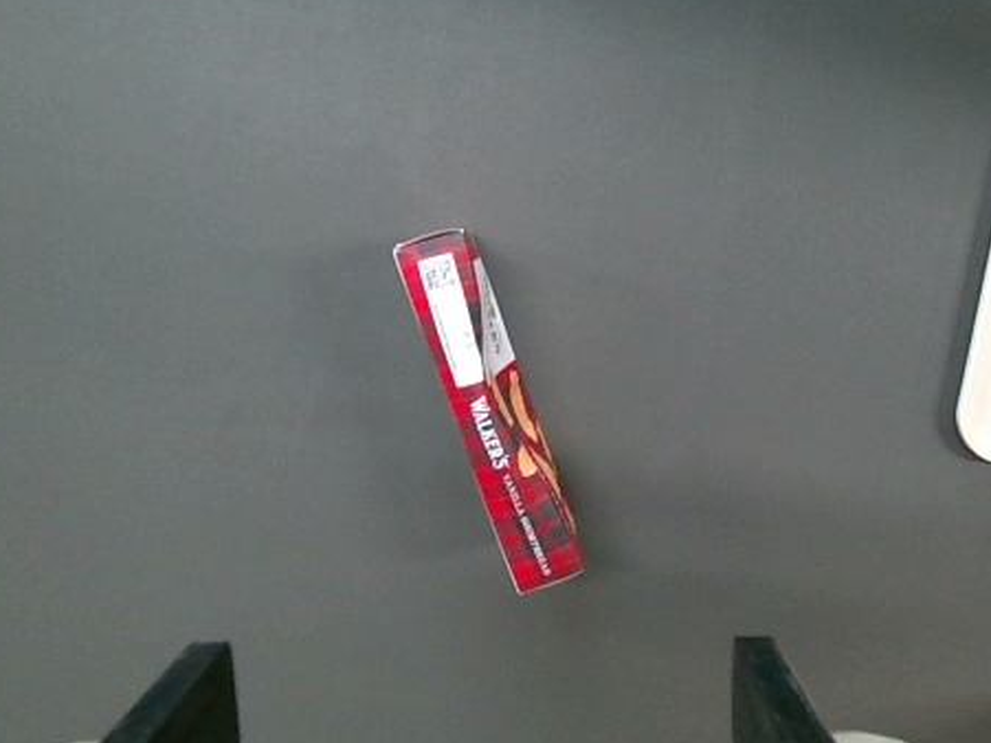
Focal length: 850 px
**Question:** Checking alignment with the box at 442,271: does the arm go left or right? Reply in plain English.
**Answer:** For alignment with the box at 442,271, the direction of travel is left.

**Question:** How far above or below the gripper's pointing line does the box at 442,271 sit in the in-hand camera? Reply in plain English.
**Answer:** In the gripper's frame, the box at 442,271 sits relative to its pointing line, up or down, at 0.056 m up.

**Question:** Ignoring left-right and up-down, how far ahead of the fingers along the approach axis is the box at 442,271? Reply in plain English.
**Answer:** The approach depth from the fingertips to the box at 442,271 is about 0.320 m.

